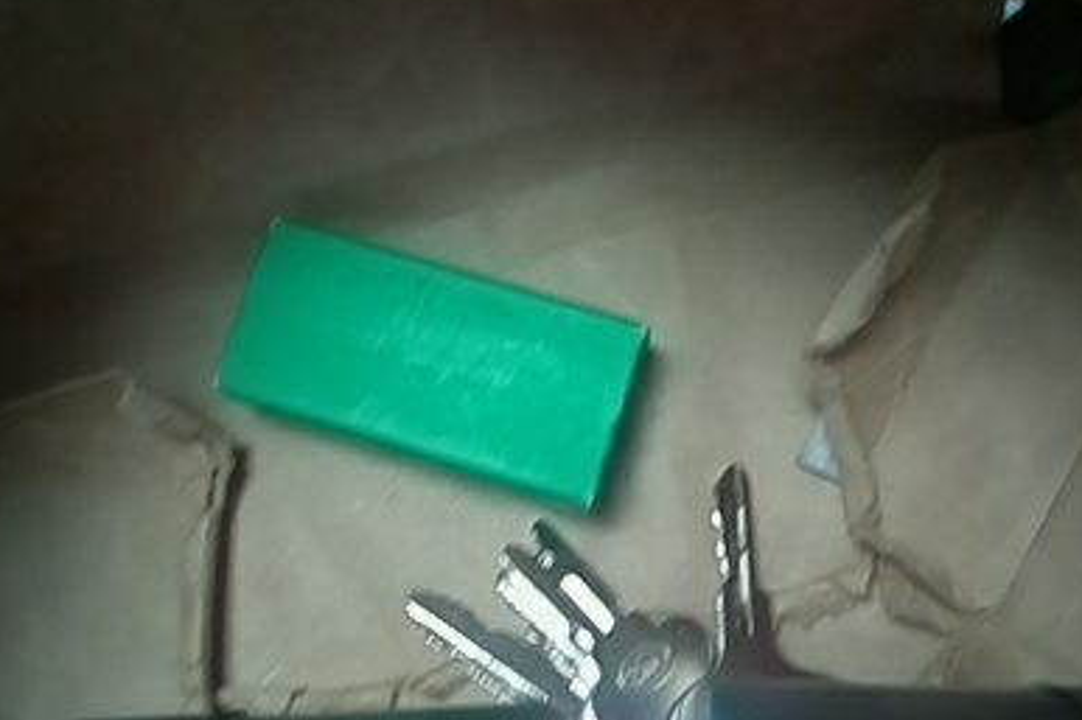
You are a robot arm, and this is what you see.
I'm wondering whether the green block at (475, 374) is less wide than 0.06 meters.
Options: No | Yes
Yes
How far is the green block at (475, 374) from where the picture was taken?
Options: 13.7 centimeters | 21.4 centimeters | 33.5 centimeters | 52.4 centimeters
13.7 centimeters
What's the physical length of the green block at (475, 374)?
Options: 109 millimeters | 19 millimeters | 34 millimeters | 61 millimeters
61 millimeters
